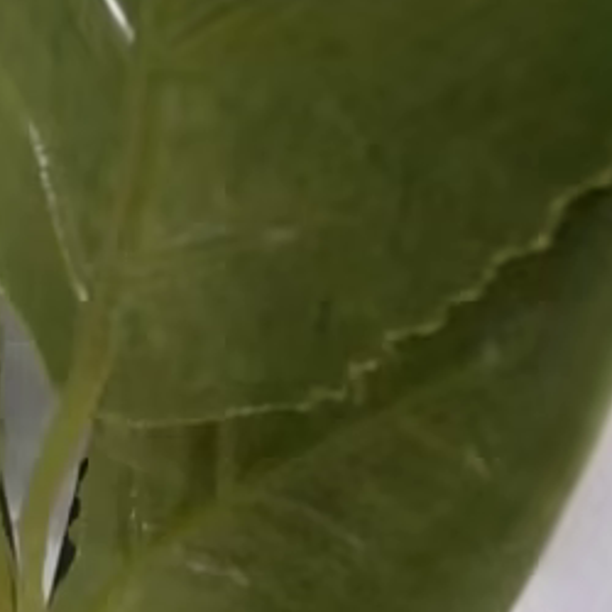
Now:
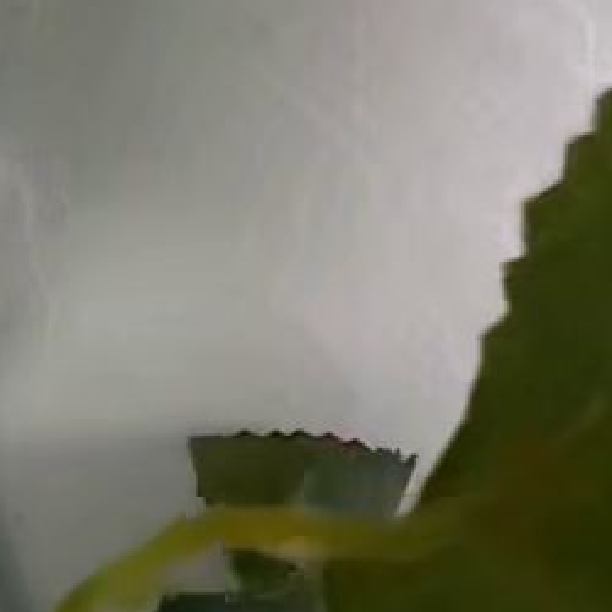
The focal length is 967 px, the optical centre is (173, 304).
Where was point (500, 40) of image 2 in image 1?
out of view
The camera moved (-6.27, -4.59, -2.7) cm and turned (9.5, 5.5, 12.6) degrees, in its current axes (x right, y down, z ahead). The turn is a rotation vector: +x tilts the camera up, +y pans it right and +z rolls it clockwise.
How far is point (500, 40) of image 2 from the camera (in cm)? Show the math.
In image 1: out of view, so can't triangulate
Depth by eye ≈ 9.0 cm
